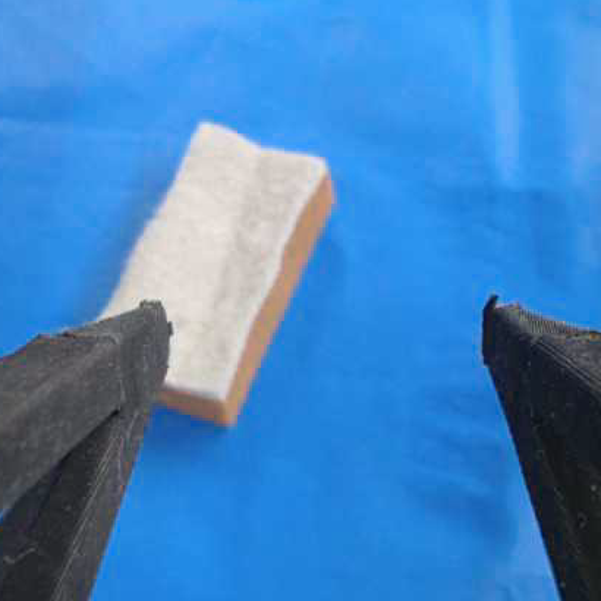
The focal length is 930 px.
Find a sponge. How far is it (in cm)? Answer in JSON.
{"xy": [230, 260], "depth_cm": 33.4}
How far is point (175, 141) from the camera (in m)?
0.388
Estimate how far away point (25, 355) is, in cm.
13.0
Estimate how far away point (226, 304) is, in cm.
32.7
